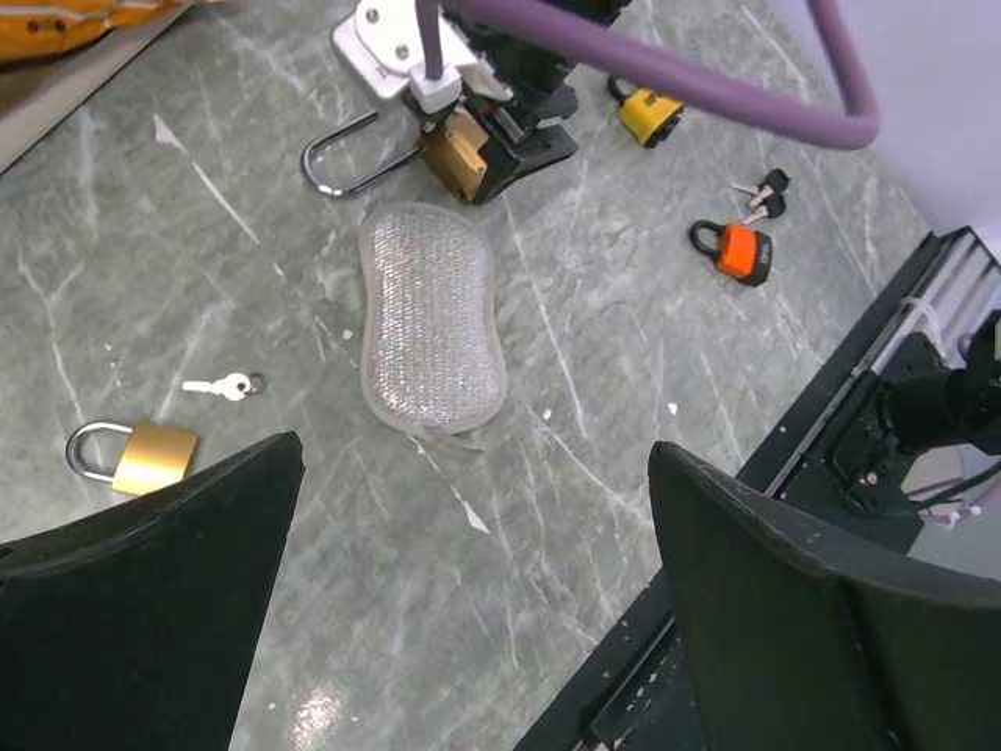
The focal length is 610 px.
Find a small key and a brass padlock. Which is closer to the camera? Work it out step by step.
Small key: pixel (773, 210), depth ≈ 55.1 cm
Brass padlock: pixel (158, 452), depth ≈ 31.2 cm
Comparison: 31.2 < 55.1
Answer: brass padlock
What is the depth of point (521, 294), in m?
0.434
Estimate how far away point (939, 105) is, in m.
0.629
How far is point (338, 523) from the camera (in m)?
0.350
